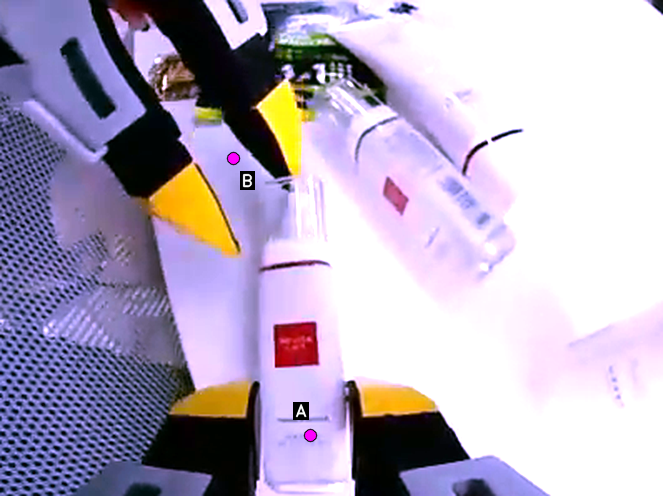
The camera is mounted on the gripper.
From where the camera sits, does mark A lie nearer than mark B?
Yes.
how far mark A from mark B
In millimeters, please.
Approximately 146 mm.
